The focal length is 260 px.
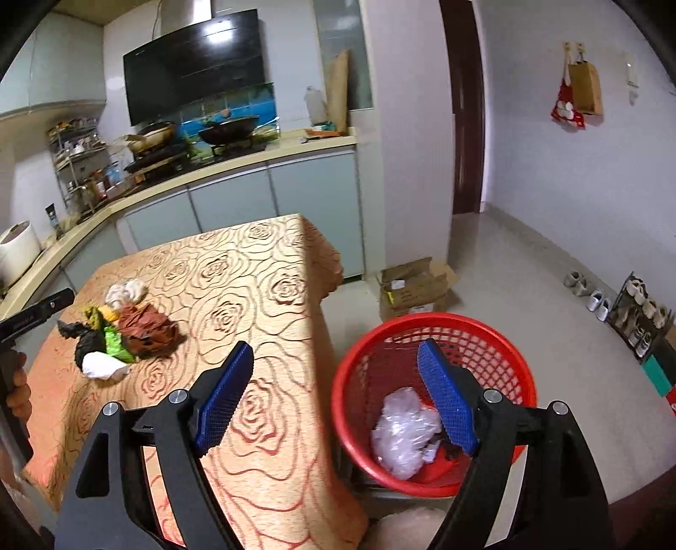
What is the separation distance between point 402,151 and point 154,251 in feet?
2.76

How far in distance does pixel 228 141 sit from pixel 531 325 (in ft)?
5.77

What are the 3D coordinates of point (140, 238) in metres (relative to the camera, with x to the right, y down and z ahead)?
(-0.934, -0.186, 0.977)

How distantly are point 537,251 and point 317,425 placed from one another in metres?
1.99

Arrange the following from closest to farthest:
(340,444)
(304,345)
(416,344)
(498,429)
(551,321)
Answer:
(498,429), (340,444), (304,345), (416,344), (551,321)

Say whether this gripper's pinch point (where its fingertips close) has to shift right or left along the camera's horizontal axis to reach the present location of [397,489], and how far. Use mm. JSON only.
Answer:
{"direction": "right", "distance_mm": 46}

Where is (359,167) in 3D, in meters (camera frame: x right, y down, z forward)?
(0.102, -0.480, 1.064)

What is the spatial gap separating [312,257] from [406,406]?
43.2 cm

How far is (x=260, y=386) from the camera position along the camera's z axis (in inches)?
9.24

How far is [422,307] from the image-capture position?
1.05 meters

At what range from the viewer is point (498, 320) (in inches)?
42.63

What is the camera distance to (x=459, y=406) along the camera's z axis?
0.232 ft

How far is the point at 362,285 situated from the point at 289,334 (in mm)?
1155

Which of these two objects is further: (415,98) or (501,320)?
(501,320)

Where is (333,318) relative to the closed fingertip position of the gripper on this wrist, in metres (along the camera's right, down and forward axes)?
(-0.013, 0.161, 1.135)

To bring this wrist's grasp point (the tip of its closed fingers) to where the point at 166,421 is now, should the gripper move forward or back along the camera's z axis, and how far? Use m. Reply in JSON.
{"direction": "back", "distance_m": 0.072}

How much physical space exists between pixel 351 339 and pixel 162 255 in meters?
0.85

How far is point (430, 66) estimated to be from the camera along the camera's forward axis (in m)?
0.65

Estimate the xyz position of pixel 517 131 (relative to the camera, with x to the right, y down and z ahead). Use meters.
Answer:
(1.385, -1.118, 1.390)

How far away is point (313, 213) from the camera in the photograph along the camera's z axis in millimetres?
1159

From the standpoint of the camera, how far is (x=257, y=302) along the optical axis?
0.34 metres

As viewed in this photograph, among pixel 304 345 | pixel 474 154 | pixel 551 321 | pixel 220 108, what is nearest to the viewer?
pixel 304 345

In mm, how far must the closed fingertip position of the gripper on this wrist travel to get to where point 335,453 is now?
133

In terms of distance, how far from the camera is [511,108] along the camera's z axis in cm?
133.5

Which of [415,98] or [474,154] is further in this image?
[474,154]

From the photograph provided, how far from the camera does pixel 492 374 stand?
0.26 m

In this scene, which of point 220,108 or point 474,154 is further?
point 474,154
